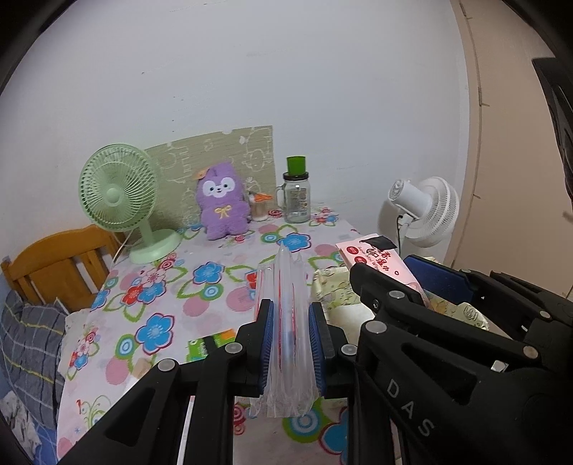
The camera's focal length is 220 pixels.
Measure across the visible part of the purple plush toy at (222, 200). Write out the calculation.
True span ≈ 13.9 cm
Edge pixels: (198, 206), (246, 195)
Span in the image = √((246 − 198)² + (206 − 195)²) = 49 px
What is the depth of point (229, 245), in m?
0.555
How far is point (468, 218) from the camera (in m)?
0.928
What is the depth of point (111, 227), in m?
0.407
